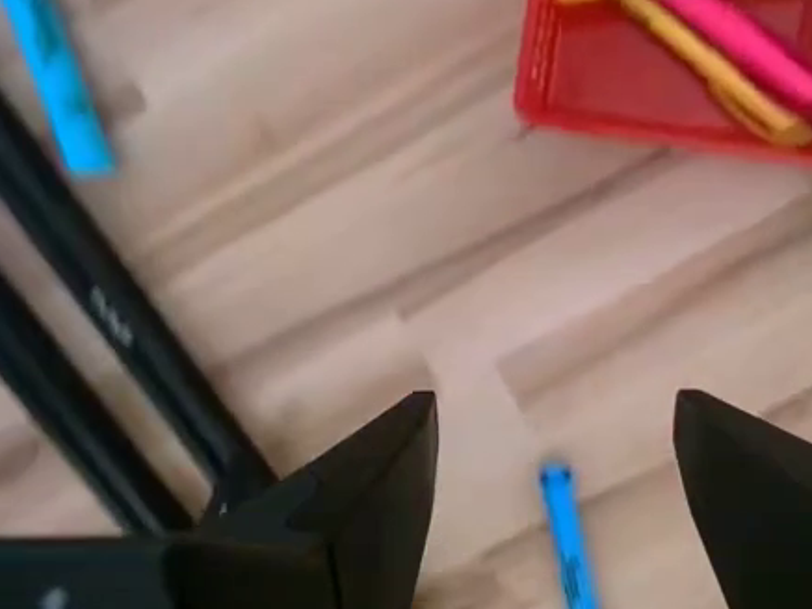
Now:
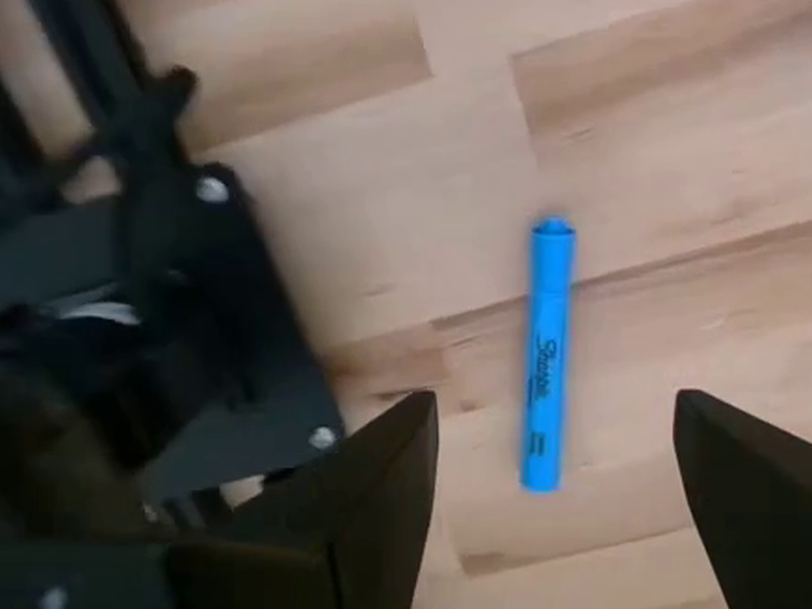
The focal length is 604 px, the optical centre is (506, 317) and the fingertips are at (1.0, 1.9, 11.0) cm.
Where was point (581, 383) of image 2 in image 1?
[606, 577]
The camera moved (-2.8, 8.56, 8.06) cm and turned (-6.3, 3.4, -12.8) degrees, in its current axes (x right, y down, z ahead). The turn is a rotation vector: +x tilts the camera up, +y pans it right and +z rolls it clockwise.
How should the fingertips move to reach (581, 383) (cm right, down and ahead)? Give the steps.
Match in image 1: (606, 577)
Lens distortion: small
Corrected for the turn = (606, 577) rotated by (6.3, -3.4, 12.8) degrees = (516, 512)
Parallax in y = 512 - 383 = 129 px
Pixels from centre = 512 - 317 = 195 px
Depth = (focal length * move down - pixels from centre * move ahead) / parallax = (604 * 8.56 - 195 * 8.06) / 129 = (5170.24 - 1571.7) / 129 = 3598.54 / 129 = 27.9 cm
Right of the camera = (x - centre x) * depth / focal length = (581 - 506) * 27.9 / 604 = 3.5 cm
Down from the camera = (y - centre y) * depth / focal length = (383 - 317) * 27.9 / 604 = 3.0 cm
Offset = (right, down, depth) - fingertips = (3.5, 3.0, 27.9) - (1.0, 1.9, 11.0) = (2.5, 1.1, 16.9) cm
Would closing now pinch that exact spot? no
